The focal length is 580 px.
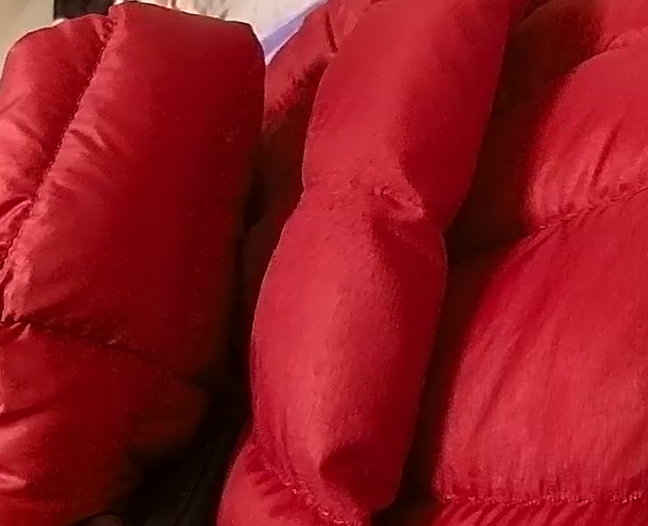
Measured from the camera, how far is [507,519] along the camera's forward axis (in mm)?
66

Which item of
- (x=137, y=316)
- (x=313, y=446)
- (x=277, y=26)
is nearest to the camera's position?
(x=313, y=446)

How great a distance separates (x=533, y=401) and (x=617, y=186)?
33 mm

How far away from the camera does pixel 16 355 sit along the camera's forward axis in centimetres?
8.5

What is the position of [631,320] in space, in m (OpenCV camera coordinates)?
(0.038, 0.007, 0.064)

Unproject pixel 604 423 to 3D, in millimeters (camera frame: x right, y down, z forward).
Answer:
(33, 19, 61)

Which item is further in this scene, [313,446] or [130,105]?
[130,105]

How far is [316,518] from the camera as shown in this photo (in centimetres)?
7.1

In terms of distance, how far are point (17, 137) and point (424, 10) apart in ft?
0.25

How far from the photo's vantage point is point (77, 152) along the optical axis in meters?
0.09

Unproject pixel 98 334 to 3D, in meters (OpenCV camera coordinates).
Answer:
(-0.038, 0.012, 0.092)

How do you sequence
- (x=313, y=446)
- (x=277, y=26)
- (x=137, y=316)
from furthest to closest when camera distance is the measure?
(x=277, y=26) > (x=137, y=316) > (x=313, y=446)

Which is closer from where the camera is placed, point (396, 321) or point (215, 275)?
point (396, 321)

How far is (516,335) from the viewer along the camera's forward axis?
0.247 ft

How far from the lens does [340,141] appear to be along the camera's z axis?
85 mm

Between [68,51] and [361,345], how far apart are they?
8.3 cm

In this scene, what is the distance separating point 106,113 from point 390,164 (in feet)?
0.17

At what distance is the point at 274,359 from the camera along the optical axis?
0.08 meters

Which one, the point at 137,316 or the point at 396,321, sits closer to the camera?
the point at 396,321

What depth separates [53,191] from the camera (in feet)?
0.30

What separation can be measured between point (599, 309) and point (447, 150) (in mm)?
30

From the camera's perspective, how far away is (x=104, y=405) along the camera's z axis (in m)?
0.09
